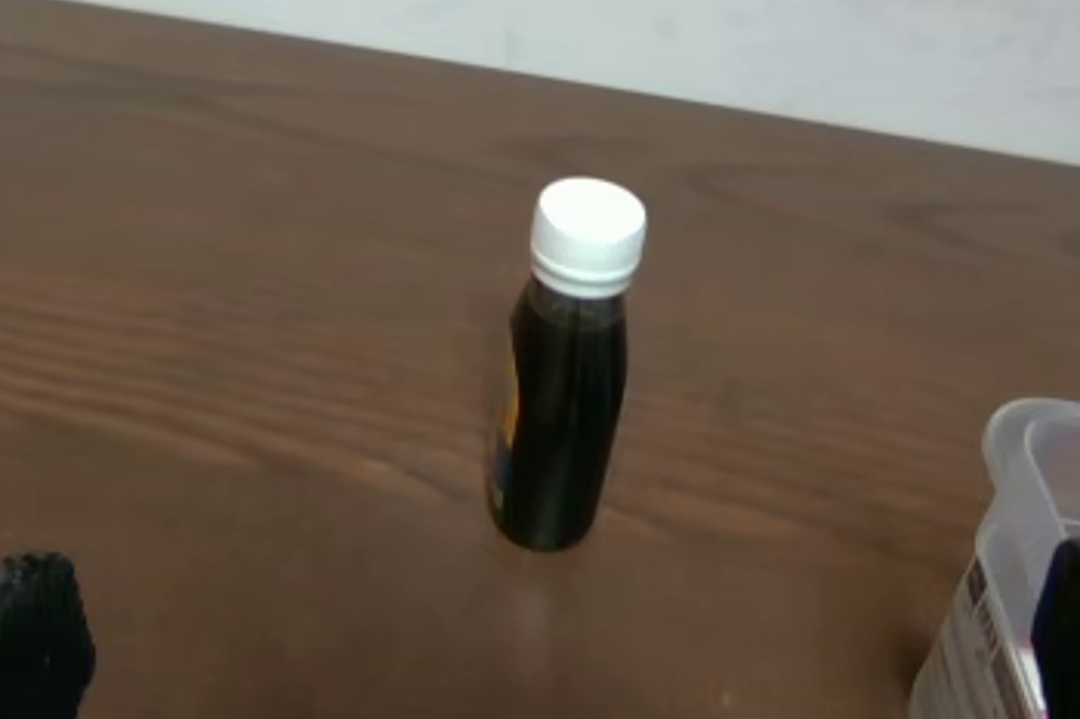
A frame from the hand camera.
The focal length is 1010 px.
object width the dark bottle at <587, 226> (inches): 1.2
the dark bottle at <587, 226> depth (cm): 26.0
